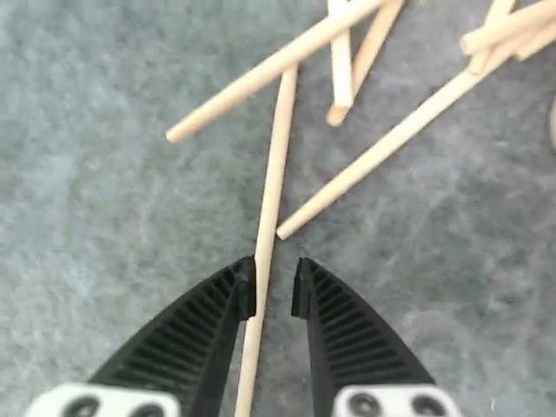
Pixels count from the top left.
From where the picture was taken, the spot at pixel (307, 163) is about 13.6 cm away.
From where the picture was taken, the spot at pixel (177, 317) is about 9.8 cm away.
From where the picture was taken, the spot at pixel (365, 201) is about 13.5 cm away.
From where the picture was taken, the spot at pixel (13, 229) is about 15.4 cm away.
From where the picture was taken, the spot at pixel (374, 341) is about 9.4 cm away.
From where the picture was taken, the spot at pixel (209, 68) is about 13.7 cm away.
